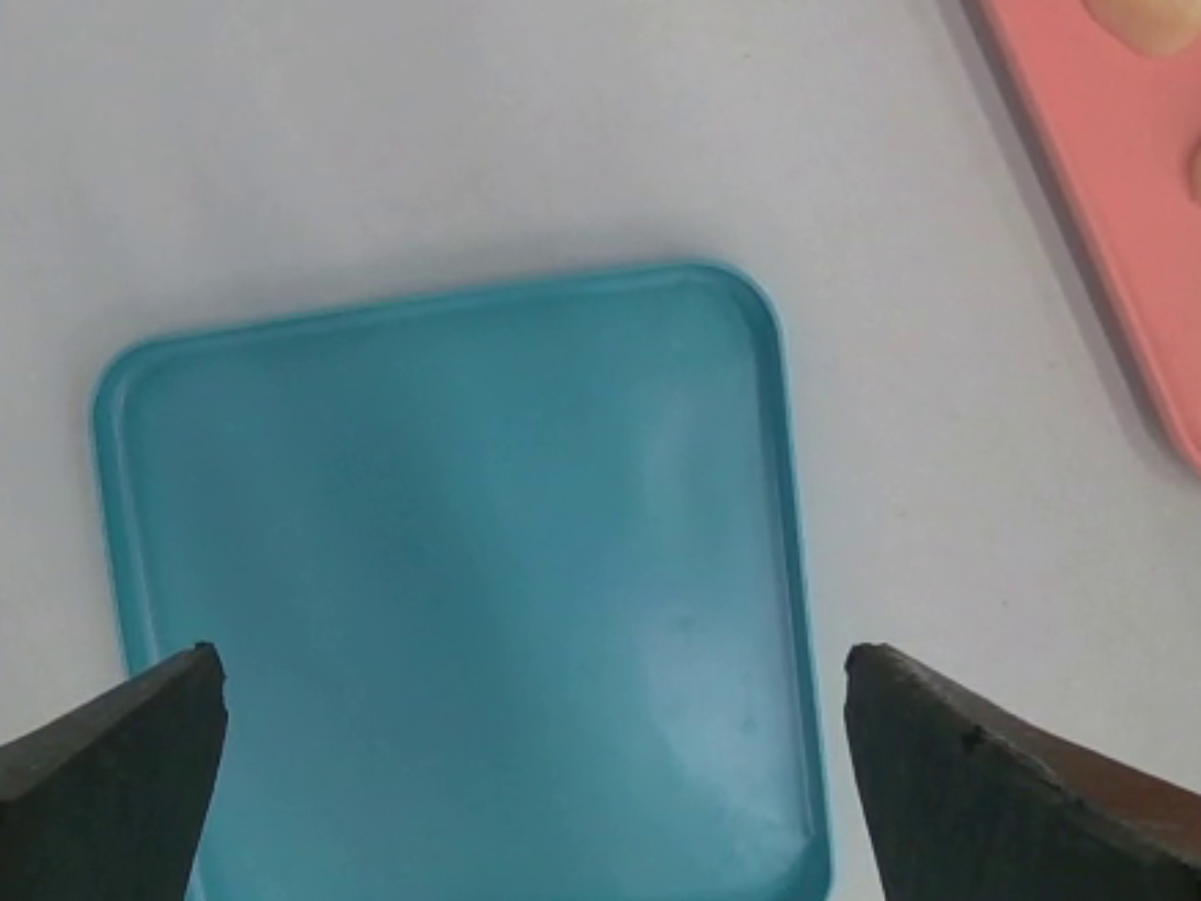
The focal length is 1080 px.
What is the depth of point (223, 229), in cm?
29.0
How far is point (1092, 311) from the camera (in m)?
0.28
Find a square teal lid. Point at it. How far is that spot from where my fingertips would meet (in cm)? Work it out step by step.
Where the fingertips would meet: pixel (529, 664), depth ≈ 14.9 cm
Square teal lid: pixel (474, 534), depth ≈ 29.7 cm
Forward = object depth - fingertip depth = 29.7 - 14.9 = 14.8 cm
Right of the fingertips ≈ -1.7 cm
Down from the fingertips ≈ -1.8 cm
Straight-line distance = sqrt(forward^2 + right^2 + down^2) = sqrt(14.8^2 + (-1.7)^2 + (-1.8)^2) = 15.0 cm
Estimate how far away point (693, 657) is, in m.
0.30
